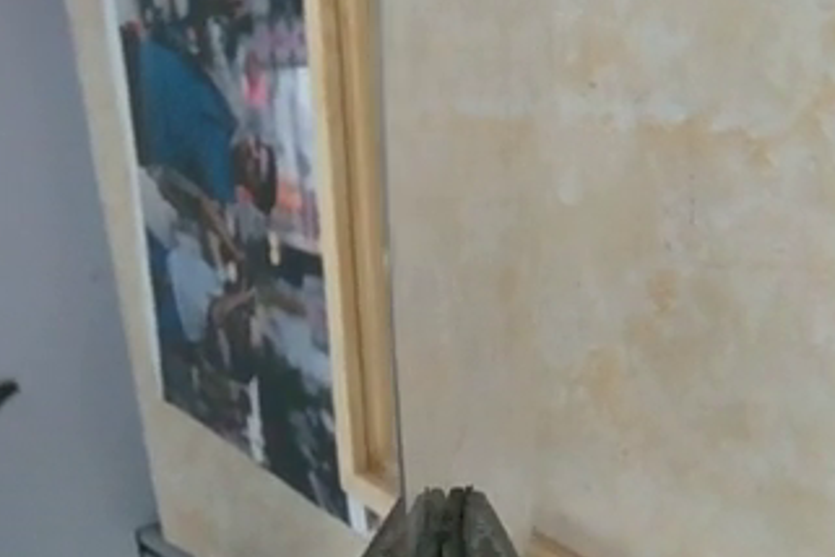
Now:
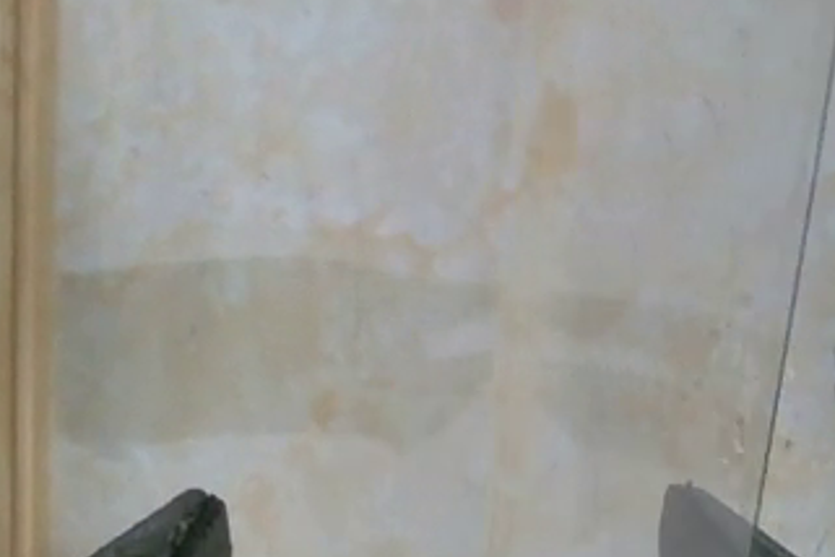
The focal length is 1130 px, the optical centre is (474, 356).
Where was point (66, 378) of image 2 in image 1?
[402, 277]
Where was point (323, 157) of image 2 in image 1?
[649, 64]
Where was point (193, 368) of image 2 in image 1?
[529, 261]
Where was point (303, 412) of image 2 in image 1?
[641, 294]
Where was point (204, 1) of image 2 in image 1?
out of view
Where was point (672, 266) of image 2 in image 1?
out of view
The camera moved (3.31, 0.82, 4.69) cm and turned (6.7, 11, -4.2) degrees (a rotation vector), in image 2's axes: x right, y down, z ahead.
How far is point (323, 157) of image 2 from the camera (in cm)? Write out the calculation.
In image 1: (649, 64)
Lens distortion: small
Corrected for the turn = (649, 64) rotated by (-6.7, -11, 4.2) degrees = (445, 210)
Parallax in x = 445 - 323 = 122 px
Pixels from centre = 445 - 474 = -29 px
Depth = (focal length * move right - pixels from centre * move ahead) / parallax = (1130 * 3.31 - (-29) * 4.69) / 122 = (3740.3 - (-136.01)) / 122 = 3876.31 / 122 = 31.8 cm
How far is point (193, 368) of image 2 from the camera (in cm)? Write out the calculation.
In image 1: (529, 261)
Lens distortion: small
Corrected for the turn = (529, 261) rotated by (-6.7, -11, 4.2) degrees = (313, 390)
Parallax in x = 313 - 193 = 120 px
Pixels from centre = 313 - 474 = -161 px
Depth = (focal length * move right - pixels from centre * move ahead) / parallax = (1130 * 3.31 - (-161) * 4.69) / 120 = (3740.3 - (-755.09)) / 120 = 4495.39 / 120 = 37.5 cm
